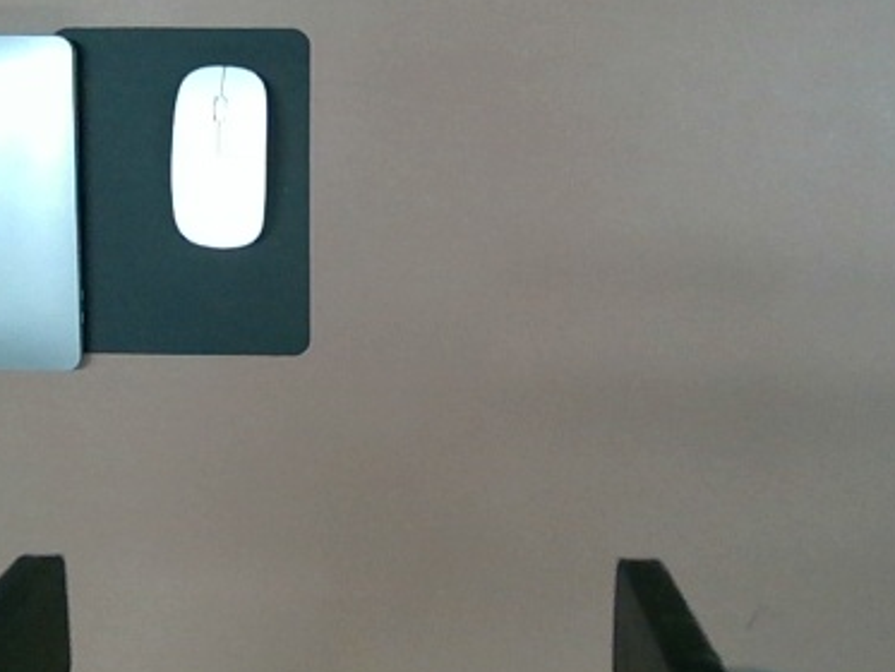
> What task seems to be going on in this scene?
The gripper is above a tabletop with computer items on it, but no specific task is clear yet.
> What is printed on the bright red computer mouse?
The mouse is white, not red, and no print is visible.
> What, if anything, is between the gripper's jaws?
The gripper is not holding anything; its jaws are open over the bare surface.
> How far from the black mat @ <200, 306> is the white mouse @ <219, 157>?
approx. 9.8 centimetres
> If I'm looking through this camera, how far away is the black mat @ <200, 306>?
approx. 60.0 centimetres
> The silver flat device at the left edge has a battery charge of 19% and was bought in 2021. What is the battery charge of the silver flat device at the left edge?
19%
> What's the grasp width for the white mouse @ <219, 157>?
approx. 6.0 centimetres
